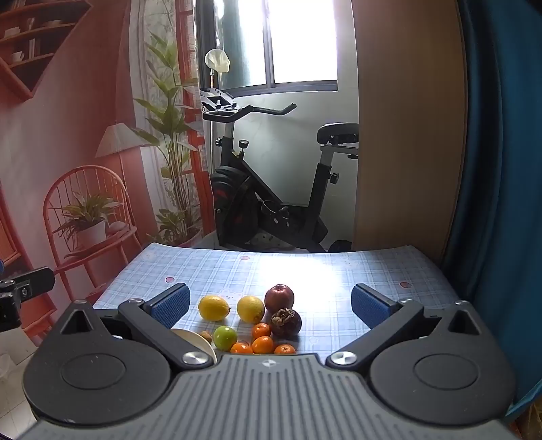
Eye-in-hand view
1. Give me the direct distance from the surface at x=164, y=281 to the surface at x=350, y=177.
roughly 104.7 cm
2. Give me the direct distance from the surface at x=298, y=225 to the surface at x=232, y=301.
roughly 72.3 cm
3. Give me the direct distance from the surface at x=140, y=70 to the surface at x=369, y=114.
roughly 90.4 cm
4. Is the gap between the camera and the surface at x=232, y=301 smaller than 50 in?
yes
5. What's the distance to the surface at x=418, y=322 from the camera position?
roughly 7.2 cm
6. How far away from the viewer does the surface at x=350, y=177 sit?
roughly 127.4 cm
